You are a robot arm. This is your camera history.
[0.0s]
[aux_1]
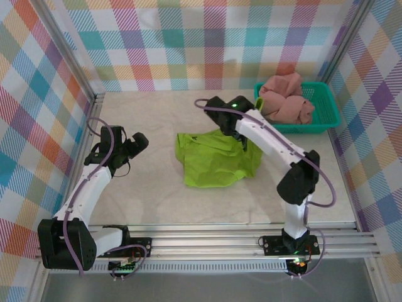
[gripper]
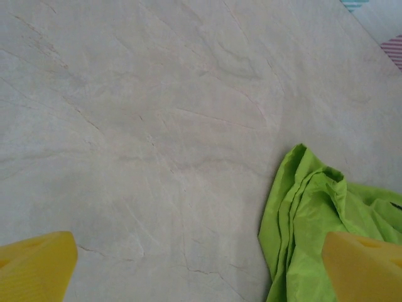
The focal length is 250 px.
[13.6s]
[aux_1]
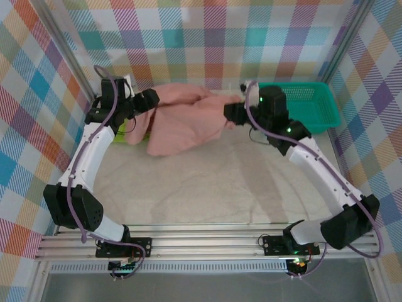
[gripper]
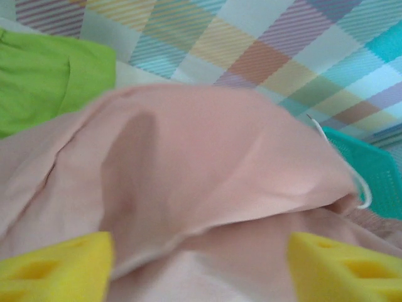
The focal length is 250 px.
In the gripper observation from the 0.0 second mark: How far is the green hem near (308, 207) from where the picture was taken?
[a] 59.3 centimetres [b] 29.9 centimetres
[b] 29.9 centimetres
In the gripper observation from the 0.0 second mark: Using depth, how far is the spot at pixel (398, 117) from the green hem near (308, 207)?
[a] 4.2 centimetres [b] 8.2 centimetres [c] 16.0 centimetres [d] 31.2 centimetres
[d] 31.2 centimetres
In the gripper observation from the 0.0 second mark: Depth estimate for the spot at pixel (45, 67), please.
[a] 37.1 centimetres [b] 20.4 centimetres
[b] 20.4 centimetres
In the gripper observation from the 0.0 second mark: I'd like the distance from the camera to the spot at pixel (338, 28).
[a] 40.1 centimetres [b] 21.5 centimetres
[a] 40.1 centimetres
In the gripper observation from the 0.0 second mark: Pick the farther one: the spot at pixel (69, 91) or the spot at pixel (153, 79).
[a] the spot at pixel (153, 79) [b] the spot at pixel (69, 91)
[a] the spot at pixel (153, 79)
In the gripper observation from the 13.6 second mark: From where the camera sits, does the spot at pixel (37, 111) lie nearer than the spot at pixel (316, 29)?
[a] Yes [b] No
[a] Yes
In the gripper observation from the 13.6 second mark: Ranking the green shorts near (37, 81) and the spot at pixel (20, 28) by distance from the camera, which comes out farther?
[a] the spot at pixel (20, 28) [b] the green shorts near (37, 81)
[a] the spot at pixel (20, 28)
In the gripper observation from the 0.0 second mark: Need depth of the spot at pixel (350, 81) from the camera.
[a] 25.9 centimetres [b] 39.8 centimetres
[b] 39.8 centimetres
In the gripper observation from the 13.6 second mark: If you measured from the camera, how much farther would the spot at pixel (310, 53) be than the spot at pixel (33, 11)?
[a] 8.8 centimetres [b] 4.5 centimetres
[a] 8.8 centimetres
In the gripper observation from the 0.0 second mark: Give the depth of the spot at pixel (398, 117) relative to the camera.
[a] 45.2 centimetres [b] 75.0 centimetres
[a] 45.2 centimetres
